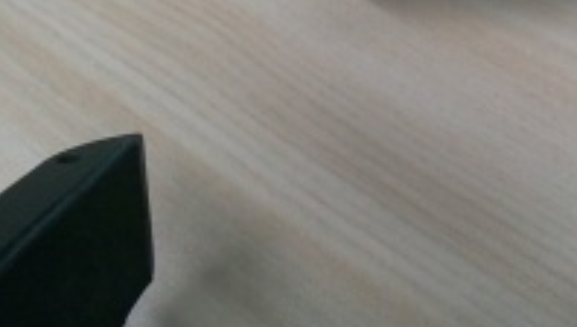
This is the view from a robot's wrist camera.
Ranking the spot at 42,185 and the spot at 187,147 by distance from the camera, which comes out farther?
the spot at 187,147
Work out which of the spot at 56,275 and the spot at 514,127 is closer to the camera.
the spot at 56,275
Is the spot at 526,284 located more distant from the camera compared to the spot at 281,36? True or false?
false
what depth is the spot at 220,182 at
4.6 in
What's the 3D distance the spot at 514,127 to the spot at 281,36?
1.9 in
I want to know how far the spot at 42,185 is from the spot at 526,284.
2.8 in
